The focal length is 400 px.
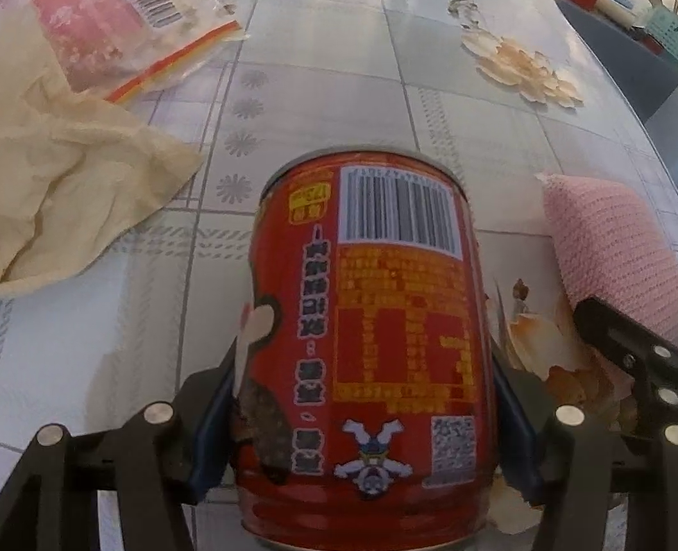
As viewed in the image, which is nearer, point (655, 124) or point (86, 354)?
point (86, 354)

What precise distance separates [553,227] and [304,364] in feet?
0.448

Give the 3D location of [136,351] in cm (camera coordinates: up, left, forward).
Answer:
(-2.7, 6.8, 11.9)

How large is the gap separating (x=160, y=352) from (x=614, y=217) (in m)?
0.190

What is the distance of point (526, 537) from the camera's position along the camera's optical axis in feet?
0.376

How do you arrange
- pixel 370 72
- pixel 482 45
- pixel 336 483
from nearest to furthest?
pixel 336 483
pixel 370 72
pixel 482 45

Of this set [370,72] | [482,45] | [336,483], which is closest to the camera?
[336,483]

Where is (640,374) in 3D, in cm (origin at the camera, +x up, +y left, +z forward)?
(-3.4, -9.5, 9.6)

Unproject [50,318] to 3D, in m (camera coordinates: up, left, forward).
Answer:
(-0.018, 0.105, 0.115)

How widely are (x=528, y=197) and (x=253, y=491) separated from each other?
18.6 cm

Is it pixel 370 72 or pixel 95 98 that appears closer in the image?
pixel 95 98

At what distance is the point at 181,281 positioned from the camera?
0.134m

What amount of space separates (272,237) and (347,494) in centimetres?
6.1

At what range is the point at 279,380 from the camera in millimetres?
78

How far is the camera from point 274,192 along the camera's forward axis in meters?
0.102

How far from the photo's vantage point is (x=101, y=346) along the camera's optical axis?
4.60 inches

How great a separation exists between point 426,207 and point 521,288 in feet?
0.304

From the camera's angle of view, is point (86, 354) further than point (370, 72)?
No

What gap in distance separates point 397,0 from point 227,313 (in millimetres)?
284

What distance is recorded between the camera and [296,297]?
8.4 centimetres

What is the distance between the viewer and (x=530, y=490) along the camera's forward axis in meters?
0.068

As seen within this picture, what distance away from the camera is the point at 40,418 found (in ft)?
0.328

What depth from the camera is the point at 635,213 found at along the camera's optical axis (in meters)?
0.148
